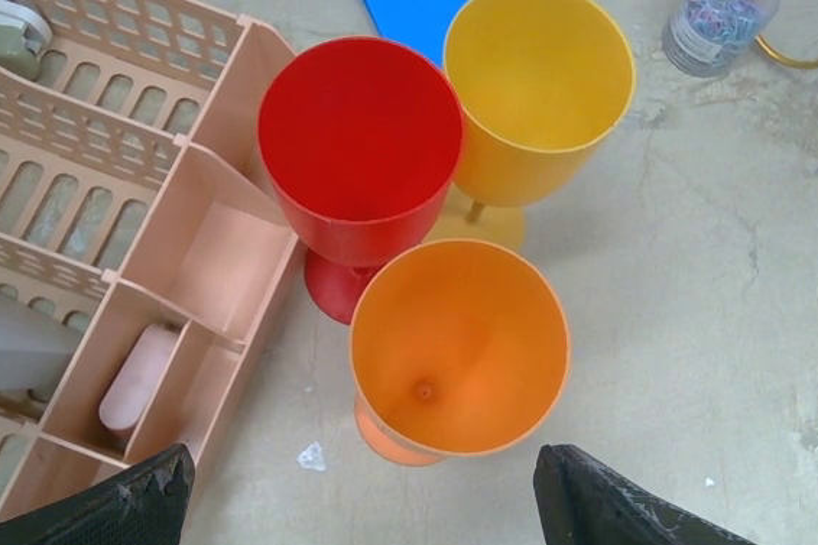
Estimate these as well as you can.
Operator: I need to know which of the yellow cup located at (x=538, y=61) and the red cup located at (x=360, y=109) is closer to the gripper fingertips.
Robot: red cup
Operator: Which side of the fingers is the orange cup located at (x=457, y=328) on, and how far over in mm? Roughly is fine. Just the number. Positive means left.
Robot: -31
Operator: how far forward must the claw go to be level with the orange cup located at (x=457, y=328)
Measure in mm. Roughly is fine. Just the number.
Robot: 131
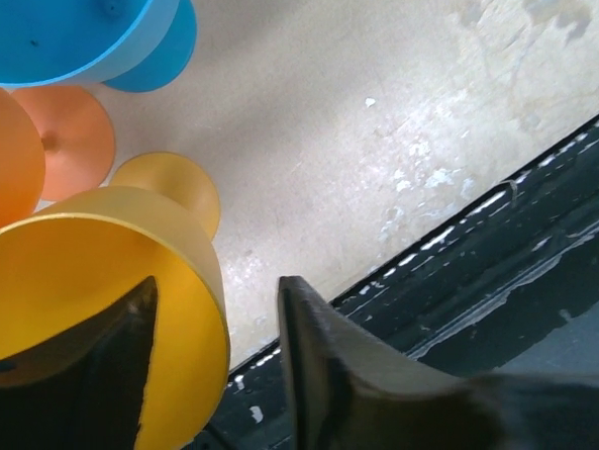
Operator: I need to know which of the yellow cup located at (x=55, y=267) and the blue cup located at (x=15, y=25) is closer to the gripper fingertips.
Robot: yellow cup
